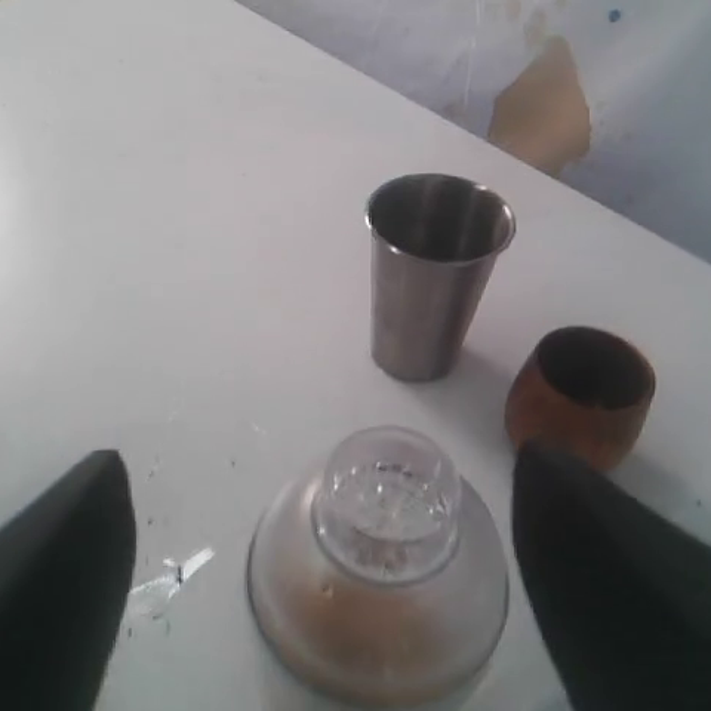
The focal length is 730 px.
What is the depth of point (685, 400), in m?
0.492
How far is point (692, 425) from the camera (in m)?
0.478
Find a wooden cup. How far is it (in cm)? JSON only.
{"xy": [582, 388], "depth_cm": 44.4}
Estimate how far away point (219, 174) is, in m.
0.665
